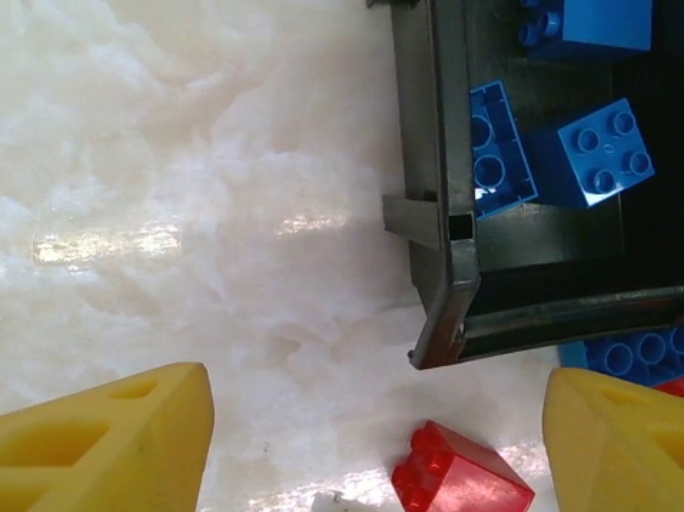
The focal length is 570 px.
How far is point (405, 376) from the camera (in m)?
0.235
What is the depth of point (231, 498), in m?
0.220
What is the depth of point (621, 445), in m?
0.067
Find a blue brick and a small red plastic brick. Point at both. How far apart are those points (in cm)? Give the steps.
Blue brick: at (591, 6), depth: about 21.3 cm
Small red plastic brick: at (455, 484), depth: about 20.7 cm
Offset across the image: about 18.6 cm
Depth offset = 21.3 - 20.7 = 0.6 cm
Distance = sqrt(offset across the image^2 + depth offset^2) = sqrt(18.6^2 + 0.6^2) = 18.6 cm
